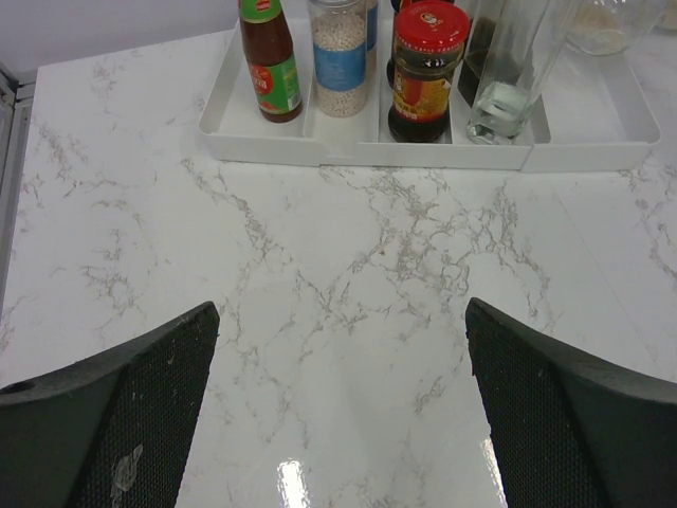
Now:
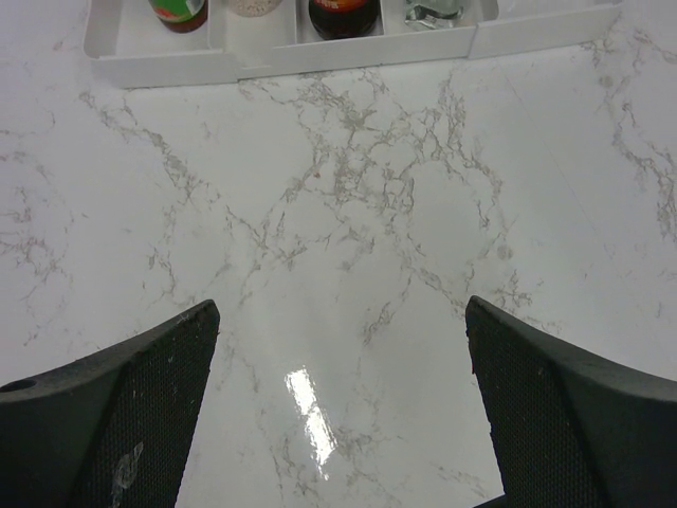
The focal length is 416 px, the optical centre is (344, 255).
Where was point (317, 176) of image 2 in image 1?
[382, 253]
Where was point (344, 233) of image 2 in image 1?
[403, 307]
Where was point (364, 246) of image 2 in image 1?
[420, 320]
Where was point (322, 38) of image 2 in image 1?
[396, 141]
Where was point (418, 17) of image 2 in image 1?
[478, 133]
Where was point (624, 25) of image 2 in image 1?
[655, 161]
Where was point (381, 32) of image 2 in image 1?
[448, 141]
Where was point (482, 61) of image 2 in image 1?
[533, 175]
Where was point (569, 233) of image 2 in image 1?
[613, 332]
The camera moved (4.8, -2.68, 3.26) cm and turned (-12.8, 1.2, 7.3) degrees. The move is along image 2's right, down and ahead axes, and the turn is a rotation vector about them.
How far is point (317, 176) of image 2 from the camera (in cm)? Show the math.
Match in image 1: (382, 253)
Lens distortion: small
Corrected for the turn = (382, 253) rotated by (12.8, -1.2, -7.3) degrees = (368, 154)
Parallax in x = 368 - 317 = 51 px
Pixels from centre = 368 - 344 = 24 px
Depth = (focal length * move right - pixels from centre * move ahead) / parallax = (416 * 4.8 - 24 * 3.26) / 51 = (1996.8 - 78.24) / 51 = 1918.56 / 51 = 37.6 cm
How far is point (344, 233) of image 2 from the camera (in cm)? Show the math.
Match in image 1: (403, 307)
Lens distortion: small
Corrected for the turn = (403, 307) rotated by (12.8, -1.2, -7.3) degrees = (394, 207)
Parallax in x = 394 - 344 = 50 px
Pixels from centre = 394 - 344 = 50 px
Depth = (focal length * move right - pixels from centre * move ahead) / parallax = (416 * 4.8 - 50 * 3.26) / 50 = (1996.8 - 163) / 50 = 1833.8 / 50 = 36.7 cm
